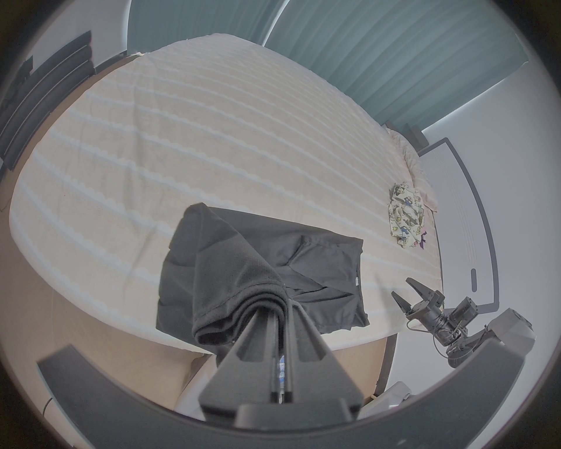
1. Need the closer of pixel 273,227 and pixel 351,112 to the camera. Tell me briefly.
Looks like pixel 273,227.
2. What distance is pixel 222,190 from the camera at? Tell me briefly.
Somewhere near 263 mm.
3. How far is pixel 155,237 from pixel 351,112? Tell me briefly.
About 1074 mm, straight-line.
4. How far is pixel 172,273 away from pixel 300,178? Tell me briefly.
Just about 322 mm.
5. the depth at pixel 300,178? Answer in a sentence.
Pixel 300,178 sits about 357 mm away.
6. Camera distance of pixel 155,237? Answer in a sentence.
The depth is 191 mm.
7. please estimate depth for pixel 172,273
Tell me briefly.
Maybe 180 mm.
